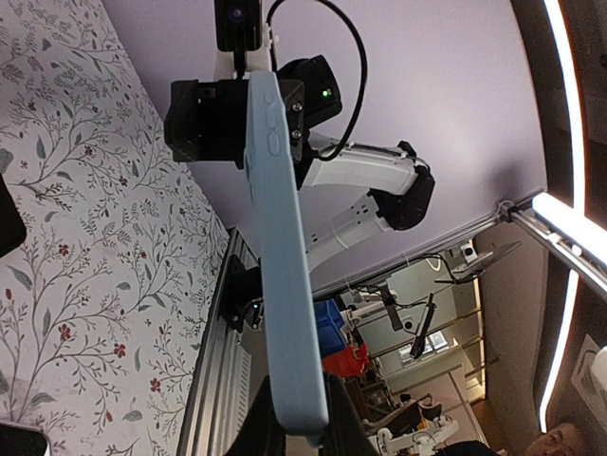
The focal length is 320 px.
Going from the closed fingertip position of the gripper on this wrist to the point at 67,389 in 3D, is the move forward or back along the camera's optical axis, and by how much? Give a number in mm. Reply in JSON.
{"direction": "forward", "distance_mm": 115}

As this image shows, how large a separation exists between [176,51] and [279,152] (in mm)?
678

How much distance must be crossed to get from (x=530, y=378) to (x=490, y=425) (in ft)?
4.991

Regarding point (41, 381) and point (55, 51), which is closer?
point (41, 381)

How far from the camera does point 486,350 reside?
450.3 cm

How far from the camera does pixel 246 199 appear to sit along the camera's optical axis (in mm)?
796

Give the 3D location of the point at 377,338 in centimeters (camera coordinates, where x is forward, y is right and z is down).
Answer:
(458.2, 116.7, 173.9)

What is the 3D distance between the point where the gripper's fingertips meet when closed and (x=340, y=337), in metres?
0.973

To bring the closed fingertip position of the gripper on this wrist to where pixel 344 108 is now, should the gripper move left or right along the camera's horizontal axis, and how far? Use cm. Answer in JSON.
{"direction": "right", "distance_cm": 10.1}

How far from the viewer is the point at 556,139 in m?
2.107

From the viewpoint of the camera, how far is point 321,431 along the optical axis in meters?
0.064

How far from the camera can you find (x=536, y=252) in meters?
2.853

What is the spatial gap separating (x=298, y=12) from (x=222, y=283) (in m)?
0.598

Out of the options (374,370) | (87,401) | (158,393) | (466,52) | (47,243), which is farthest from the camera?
(374,370)

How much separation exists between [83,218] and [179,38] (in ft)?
1.599

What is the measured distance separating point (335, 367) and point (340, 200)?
472mm

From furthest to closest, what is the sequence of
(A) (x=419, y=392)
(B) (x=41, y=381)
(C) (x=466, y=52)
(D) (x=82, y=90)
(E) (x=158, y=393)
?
(A) (x=419, y=392) > (C) (x=466, y=52) > (D) (x=82, y=90) > (E) (x=158, y=393) > (B) (x=41, y=381)

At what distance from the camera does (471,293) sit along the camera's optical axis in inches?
178.66

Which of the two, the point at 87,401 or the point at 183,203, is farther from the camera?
the point at 183,203

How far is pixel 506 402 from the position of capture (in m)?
4.009

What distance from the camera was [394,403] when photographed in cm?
314.6

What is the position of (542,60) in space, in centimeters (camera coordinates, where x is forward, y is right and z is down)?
(183.5, 191.8, -128.8)

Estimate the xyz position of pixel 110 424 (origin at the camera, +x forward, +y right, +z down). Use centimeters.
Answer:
(23.1, -18.2, 19.2)

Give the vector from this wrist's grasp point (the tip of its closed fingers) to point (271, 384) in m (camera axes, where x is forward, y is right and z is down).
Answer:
(-0.026, -0.007, -0.015)

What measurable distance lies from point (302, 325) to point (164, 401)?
34.6 cm

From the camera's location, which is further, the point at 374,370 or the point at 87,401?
the point at 374,370

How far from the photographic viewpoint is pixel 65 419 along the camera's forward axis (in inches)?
7.45
